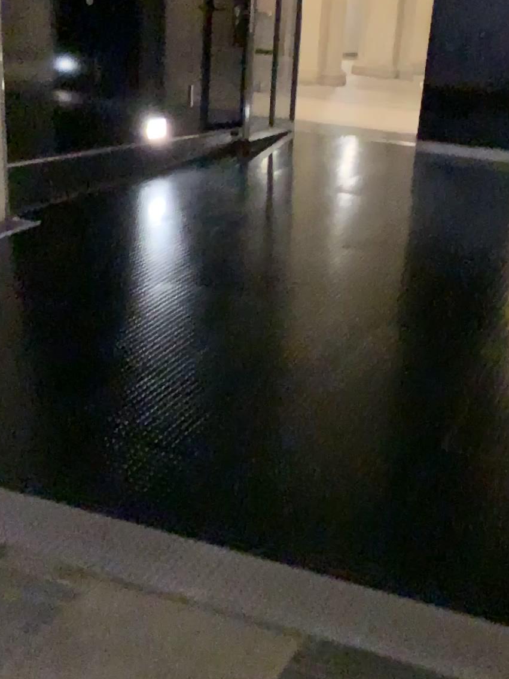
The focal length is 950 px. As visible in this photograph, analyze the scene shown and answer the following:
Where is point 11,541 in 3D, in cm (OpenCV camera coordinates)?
(-71, 59, 281)

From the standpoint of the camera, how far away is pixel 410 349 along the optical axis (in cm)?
425

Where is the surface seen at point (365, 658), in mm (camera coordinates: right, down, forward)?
(279, 805, 2352)

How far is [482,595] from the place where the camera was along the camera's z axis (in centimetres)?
262

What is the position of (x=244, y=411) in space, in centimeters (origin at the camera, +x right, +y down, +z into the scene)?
(-4, 27, 363)

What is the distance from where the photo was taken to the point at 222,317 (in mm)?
4475

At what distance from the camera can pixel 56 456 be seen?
329 centimetres

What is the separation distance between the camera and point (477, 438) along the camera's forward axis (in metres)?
3.54

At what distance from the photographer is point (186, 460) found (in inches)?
129

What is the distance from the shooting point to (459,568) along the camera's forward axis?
2732 millimetres

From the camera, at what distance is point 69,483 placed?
3.13m

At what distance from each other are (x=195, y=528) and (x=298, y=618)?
525 millimetres

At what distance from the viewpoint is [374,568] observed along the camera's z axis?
8.93 ft
